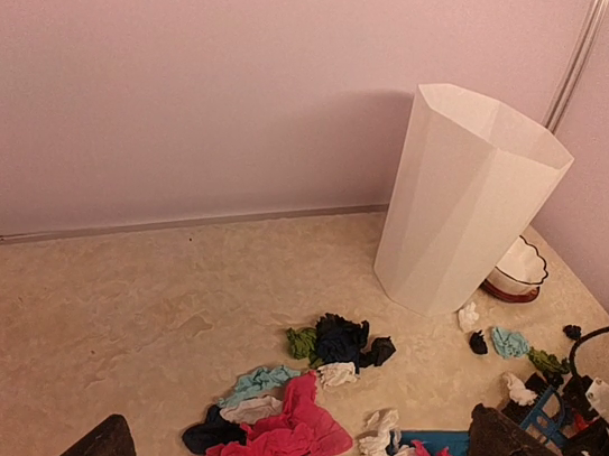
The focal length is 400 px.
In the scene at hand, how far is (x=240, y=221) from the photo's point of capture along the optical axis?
0.654 meters

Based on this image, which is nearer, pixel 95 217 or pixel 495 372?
pixel 495 372

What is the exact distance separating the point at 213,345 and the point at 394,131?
1.548ft

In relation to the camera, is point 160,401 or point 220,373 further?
point 220,373

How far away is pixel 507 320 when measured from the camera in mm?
581

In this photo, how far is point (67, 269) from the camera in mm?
499

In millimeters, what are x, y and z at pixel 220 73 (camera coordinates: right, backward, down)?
(-114, -509, -213)

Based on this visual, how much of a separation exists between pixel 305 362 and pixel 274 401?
72 millimetres

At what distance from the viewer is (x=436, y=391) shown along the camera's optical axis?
462mm

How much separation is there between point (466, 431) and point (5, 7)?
774 mm

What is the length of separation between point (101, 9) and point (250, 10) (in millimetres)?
192

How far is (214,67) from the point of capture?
50.1 centimetres

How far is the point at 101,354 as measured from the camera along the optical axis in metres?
0.413

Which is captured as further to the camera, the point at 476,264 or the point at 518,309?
the point at 518,309

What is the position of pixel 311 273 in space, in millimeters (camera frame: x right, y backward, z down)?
(10, -588, 68)

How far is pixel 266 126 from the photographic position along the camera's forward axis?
23.20 inches

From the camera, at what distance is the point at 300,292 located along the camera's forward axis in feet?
1.820

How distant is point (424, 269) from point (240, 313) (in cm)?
24.9

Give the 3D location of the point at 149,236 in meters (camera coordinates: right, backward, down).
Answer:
(-0.239, -0.582, 0.013)

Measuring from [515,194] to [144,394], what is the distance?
1.534 ft

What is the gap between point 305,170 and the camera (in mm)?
674

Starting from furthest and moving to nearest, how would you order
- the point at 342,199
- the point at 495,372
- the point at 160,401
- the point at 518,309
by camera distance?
1. the point at 342,199
2. the point at 518,309
3. the point at 495,372
4. the point at 160,401

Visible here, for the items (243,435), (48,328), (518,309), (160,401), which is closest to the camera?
(243,435)
